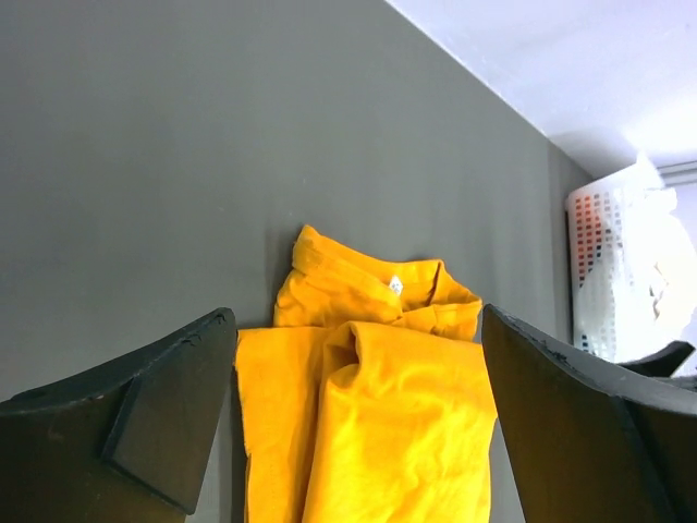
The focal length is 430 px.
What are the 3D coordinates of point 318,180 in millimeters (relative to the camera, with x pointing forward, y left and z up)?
(276, 23, 53)

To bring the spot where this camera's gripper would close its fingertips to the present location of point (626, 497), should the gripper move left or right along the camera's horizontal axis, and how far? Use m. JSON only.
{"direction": "right", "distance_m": 0.044}

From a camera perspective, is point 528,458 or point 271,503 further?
point 271,503

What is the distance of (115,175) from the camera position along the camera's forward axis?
0.188 metres

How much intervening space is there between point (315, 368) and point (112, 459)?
0.550 feet

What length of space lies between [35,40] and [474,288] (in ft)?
1.209

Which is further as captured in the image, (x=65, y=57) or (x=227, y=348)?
(x=65, y=57)

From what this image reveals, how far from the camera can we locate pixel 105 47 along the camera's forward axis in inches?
7.37

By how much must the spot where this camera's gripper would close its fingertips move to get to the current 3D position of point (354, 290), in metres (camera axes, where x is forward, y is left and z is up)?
(0.106, 0.001, 0.002)

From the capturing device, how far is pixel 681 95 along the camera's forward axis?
1.565ft

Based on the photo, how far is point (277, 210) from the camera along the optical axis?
0.250 meters

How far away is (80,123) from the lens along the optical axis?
0.178 meters

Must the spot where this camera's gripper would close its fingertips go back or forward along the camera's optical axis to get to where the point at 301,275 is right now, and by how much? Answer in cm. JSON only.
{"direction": "forward", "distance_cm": 9.0}

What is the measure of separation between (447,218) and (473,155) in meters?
0.091

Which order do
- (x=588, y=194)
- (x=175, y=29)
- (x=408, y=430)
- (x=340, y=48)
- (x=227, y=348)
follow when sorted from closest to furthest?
(x=227, y=348) < (x=175, y=29) < (x=408, y=430) < (x=340, y=48) < (x=588, y=194)

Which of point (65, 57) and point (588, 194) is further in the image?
point (588, 194)

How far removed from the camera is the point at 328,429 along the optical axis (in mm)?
226

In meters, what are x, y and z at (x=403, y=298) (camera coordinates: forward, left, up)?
(0.324, -0.037, -0.027)

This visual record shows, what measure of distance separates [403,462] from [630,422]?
0.672 feet

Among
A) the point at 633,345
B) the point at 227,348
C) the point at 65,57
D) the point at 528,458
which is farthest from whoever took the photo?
the point at 633,345

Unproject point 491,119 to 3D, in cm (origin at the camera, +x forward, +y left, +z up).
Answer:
(47.4, -15.4, 16.0)

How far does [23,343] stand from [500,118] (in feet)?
1.597

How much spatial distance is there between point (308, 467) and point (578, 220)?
557mm

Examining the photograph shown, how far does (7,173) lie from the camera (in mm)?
160

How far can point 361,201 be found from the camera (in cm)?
30.5

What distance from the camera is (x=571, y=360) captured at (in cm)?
9.3

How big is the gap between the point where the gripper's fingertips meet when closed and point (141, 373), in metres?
0.076
